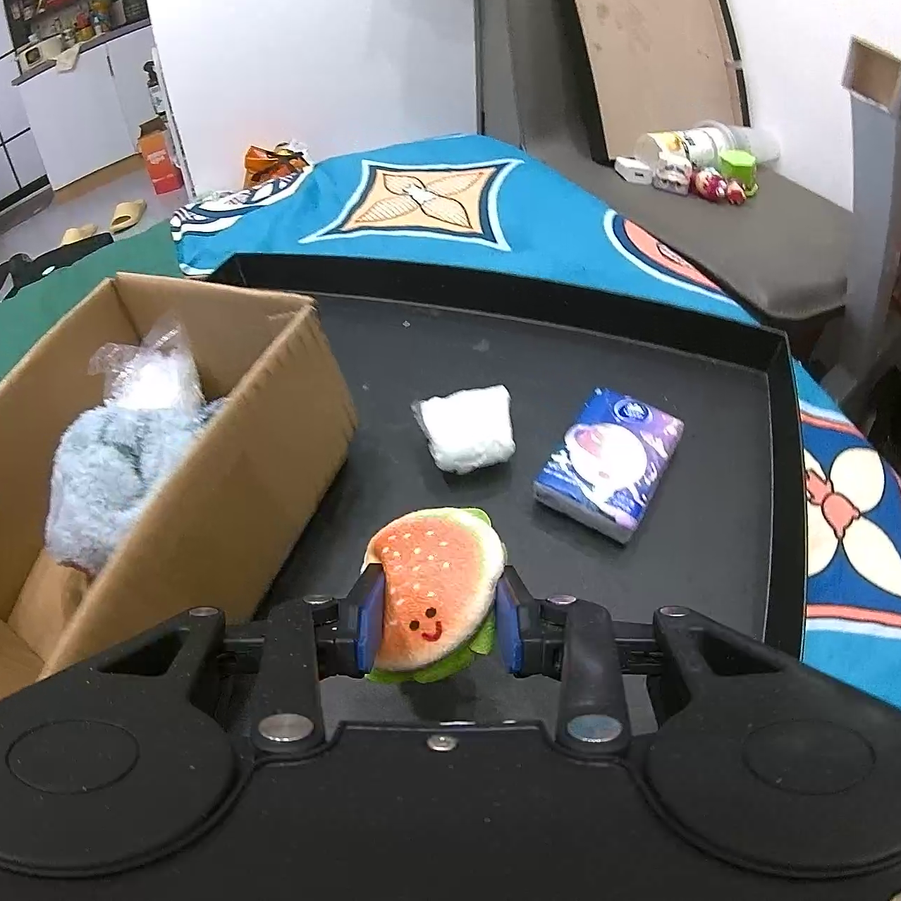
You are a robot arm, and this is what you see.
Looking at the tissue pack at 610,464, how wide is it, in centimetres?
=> 5.1 cm
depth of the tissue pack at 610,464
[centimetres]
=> 23.9 cm
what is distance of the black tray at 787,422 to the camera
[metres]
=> 0.247 m
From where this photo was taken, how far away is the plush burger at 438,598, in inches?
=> 5.0 in
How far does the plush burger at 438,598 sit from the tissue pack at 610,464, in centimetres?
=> 14.1 cm
